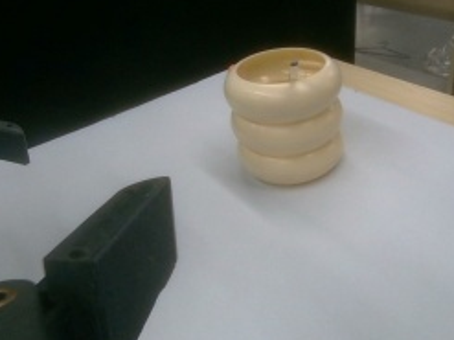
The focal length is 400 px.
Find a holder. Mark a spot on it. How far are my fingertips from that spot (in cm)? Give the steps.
Where the fingertips would meet: pixel (319, 194), depth ≈ 11.2 cm
Holder: pixel (287, 116), depth ≈ 32.2 cm
Forward = object depth - fingertip depth = 32.2 - 11.2 = 21.0 cm
Right of the fingertips ≈ -0.9 cm
Down from the fingertips ≈ -5.0 cm
Total distance = √(forward² + right² + down²) = √(21.0² + (-0.9)² + (-5.0)²) = 21.6 cm
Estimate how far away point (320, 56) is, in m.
0.361
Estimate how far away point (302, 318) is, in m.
0.259
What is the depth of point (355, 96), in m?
0.501
